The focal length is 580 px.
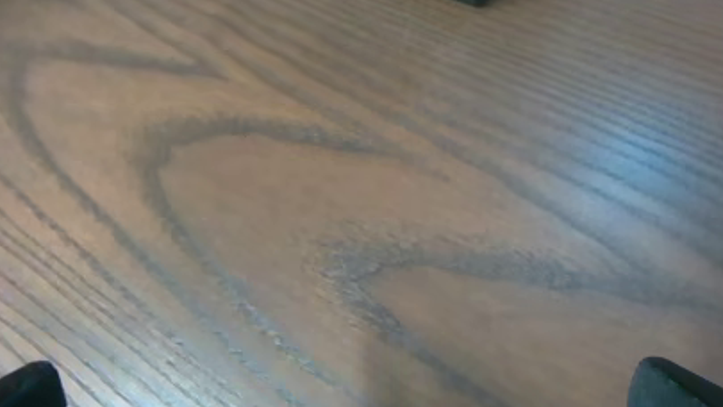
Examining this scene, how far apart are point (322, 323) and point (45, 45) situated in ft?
0.631

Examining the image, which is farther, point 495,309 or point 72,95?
point 72,95

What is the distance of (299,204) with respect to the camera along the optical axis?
0.688 ft

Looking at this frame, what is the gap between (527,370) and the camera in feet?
0.574

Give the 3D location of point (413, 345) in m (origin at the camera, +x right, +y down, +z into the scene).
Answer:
(0.016, 0.044, 0.182)

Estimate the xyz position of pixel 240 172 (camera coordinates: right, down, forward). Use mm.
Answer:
(-46, -12, 219)

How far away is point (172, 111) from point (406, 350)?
0.136 m

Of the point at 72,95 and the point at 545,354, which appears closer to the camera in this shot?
the point at 545,354

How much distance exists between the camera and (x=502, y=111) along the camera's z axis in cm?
21.7

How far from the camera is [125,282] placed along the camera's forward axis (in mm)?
204

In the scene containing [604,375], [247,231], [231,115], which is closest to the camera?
[604,375]

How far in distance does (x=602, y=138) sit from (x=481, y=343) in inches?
3.39

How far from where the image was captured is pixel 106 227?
0.215 meters

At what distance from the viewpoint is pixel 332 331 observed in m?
0.187

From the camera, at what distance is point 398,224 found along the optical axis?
20.2cm

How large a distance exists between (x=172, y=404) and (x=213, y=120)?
0.359 feet

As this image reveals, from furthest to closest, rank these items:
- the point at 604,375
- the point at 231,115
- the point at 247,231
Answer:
the point at 231,115, the point at 247,231, the point at 604,375

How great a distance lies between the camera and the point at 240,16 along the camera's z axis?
10.10 inches

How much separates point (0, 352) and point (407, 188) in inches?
6.07

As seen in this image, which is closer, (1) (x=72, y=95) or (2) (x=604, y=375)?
(2) (x=604, y=375)

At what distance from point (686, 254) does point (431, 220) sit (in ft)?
0.263

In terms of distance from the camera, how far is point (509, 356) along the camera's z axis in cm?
17.7

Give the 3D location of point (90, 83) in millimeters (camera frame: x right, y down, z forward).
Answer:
(-120, -53, 250)
